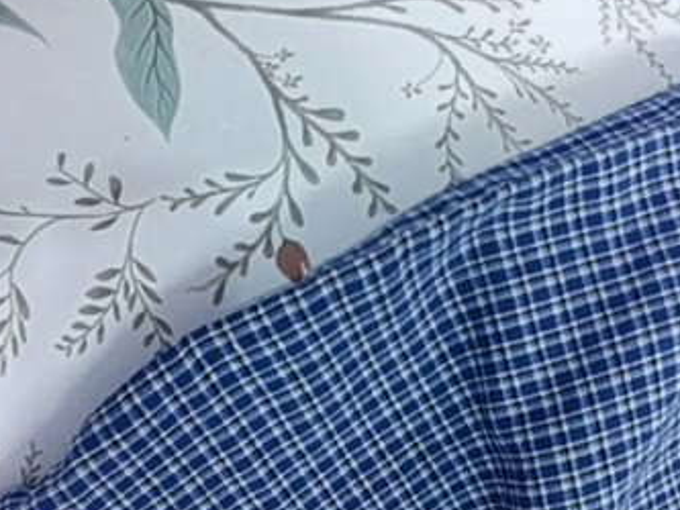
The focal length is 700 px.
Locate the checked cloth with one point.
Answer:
[607,370]

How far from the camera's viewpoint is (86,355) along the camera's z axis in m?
0.16

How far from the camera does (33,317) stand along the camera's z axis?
0.520ft

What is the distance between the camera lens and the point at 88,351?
0.16m

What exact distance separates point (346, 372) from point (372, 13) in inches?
3.56

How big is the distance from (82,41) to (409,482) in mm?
139

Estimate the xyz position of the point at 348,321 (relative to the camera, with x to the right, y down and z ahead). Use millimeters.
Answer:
(2, 16, 164)

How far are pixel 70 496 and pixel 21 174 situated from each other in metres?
0.08

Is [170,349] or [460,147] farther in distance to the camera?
[460,147]

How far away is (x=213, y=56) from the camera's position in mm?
163

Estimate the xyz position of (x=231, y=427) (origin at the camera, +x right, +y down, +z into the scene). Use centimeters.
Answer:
(-2.6, 4.1, 16.2)

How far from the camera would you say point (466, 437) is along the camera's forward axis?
0.590 feet

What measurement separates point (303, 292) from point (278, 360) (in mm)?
17

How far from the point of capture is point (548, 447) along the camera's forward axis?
164mm

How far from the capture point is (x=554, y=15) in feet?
0.59

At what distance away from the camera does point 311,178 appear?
0.17 m
